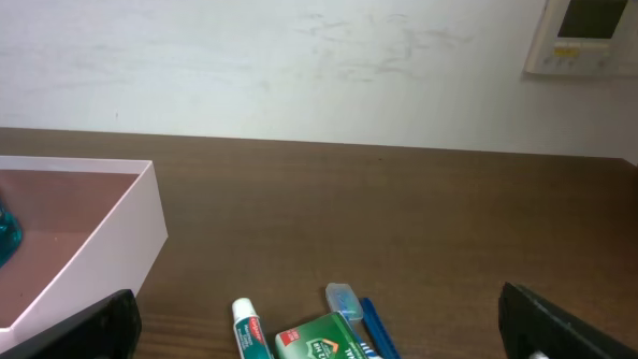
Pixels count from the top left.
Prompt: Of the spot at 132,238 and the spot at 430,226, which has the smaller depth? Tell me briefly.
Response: Going with the spot at 132,238.

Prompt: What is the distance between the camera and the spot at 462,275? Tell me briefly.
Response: 36cm or so.

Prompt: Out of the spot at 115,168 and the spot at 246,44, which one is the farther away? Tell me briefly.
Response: It would be the spot at 246,44.

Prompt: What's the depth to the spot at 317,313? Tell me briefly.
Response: 30cm or so.

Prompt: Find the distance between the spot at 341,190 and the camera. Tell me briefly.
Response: It's 49cm away.

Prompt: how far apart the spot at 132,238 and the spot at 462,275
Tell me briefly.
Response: Looks like 32cm.

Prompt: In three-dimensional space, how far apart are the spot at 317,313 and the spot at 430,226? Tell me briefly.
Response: About 20cm, straight-line.

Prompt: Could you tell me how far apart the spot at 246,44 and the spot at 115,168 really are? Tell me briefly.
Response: That's roughly 31cm.

